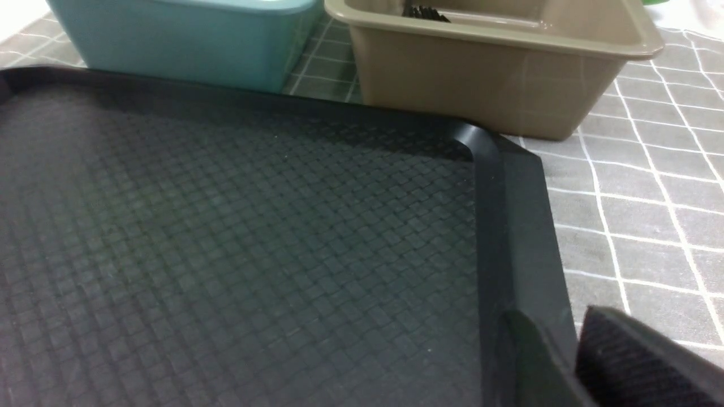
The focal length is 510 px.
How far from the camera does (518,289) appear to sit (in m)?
0.250

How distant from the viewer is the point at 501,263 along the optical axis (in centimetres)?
27.4

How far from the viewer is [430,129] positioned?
397 millimetres

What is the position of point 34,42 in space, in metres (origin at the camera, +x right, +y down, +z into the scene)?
(-0.311, -0.157, 0.473)

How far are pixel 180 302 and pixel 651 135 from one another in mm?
381

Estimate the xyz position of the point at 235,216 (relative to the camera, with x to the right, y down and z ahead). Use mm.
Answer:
(-84, 2, 317)

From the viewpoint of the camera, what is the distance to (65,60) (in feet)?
1.485

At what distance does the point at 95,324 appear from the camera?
0.253m

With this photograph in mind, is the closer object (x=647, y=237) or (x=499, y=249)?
(x=499, y=249)

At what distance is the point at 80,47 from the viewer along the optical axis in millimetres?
404

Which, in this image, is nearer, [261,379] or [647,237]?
[261,379]

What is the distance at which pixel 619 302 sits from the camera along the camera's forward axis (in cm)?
29.0

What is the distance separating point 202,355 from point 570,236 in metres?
0.229

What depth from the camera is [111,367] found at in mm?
236

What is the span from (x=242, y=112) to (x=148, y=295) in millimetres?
183

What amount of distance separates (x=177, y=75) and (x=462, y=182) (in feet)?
0.793

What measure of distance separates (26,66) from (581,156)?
0.443 meters

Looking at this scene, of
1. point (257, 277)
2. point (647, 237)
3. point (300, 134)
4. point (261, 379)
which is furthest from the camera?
point (300, 134)

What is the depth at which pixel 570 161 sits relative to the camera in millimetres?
388

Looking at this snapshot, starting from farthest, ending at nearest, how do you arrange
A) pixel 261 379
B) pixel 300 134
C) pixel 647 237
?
pixel 300 134, pixel 647 237, pixel 261 379

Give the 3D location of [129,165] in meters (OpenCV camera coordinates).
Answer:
(-0.163, -0.032, 0.346)

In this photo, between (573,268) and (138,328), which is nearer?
(138,328)

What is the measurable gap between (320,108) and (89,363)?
241 mm
